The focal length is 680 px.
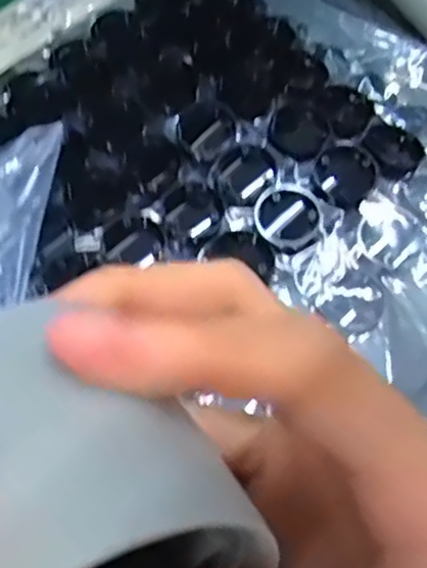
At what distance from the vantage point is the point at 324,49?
0.38m

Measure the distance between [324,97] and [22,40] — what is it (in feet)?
0.57

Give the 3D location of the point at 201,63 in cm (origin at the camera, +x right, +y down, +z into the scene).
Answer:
(-0.6, -11.7, 36.1)

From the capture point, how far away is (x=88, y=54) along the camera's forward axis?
364 millimetres

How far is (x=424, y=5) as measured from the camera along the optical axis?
1.274ft

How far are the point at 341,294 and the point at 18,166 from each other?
0.15 meters

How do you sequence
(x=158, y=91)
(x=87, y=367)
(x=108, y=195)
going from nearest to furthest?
(x=87, y=367) → (x=108, y=195) → (x=158, y=91)

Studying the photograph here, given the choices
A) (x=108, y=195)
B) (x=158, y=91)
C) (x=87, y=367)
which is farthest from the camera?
(x=158, y=91)

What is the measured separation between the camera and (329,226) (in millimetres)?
326

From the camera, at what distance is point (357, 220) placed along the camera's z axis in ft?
1.08

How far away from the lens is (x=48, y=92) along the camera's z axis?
349 millimetres

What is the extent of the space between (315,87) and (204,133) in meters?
0.07

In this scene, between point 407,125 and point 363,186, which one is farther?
point 407,125

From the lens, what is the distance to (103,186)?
32.1 centimetres

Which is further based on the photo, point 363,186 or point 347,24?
point 347,24

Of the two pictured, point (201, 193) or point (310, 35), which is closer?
point (201, 193)

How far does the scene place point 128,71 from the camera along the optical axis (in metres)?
0.36

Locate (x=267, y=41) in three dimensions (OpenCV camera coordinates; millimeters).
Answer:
(29, -134, 377)

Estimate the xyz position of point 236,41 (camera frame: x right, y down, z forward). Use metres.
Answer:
(0.013, -0.134, 0.375)

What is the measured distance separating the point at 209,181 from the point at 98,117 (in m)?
0.07

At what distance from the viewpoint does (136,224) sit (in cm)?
31.3

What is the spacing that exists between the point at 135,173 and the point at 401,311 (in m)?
0.14

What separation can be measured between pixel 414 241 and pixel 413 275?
0.02 meters
